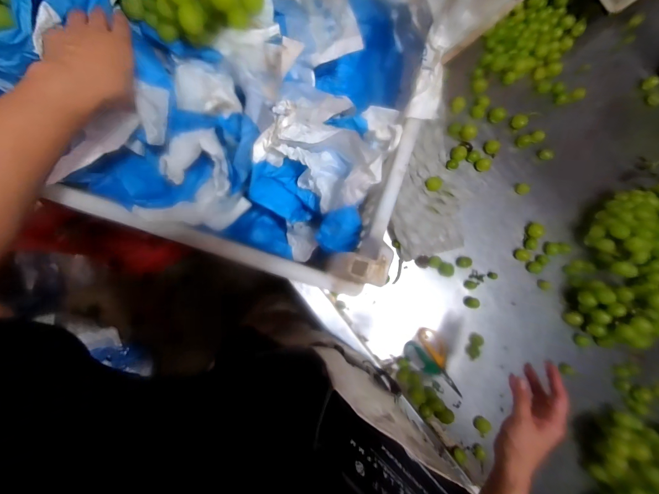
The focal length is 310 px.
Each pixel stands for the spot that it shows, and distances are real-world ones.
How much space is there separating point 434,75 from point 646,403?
695 mm

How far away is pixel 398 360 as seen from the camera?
577 mm

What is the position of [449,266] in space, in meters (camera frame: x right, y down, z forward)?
(0.230, 0.037, 0.597)

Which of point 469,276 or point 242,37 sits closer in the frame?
point 242,37

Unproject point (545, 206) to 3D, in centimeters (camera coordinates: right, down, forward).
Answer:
(43.9, -8.2, 63.0)

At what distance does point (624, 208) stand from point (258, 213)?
642 millimetres

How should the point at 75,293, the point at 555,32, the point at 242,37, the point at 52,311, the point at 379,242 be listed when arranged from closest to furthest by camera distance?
the point at 379,242 < the point at 242,37 < the point at 555,32 < the point at 52,311 < the point at 75,293

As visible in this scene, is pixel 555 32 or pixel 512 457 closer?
pixel 512 457

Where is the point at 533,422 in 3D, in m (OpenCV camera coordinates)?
(0.253, 0.219, 0.386)

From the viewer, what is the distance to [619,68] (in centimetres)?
62.6

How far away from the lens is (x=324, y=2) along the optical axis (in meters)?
0.419

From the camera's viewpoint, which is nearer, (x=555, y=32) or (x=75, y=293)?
(x=555, y=32)

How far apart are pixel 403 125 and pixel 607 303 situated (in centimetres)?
49.2

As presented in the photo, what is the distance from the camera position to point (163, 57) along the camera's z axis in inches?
18.13

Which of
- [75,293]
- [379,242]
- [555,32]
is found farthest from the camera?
[75,293]

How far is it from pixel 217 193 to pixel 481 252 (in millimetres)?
497

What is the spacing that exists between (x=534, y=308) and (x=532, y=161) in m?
0.296

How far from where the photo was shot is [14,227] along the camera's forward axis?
0.263 m

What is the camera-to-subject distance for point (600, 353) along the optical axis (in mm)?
591

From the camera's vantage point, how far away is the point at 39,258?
114.5cm

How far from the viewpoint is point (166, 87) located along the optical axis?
408mm

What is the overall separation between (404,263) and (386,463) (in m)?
0.411

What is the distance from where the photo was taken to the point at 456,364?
0.592m
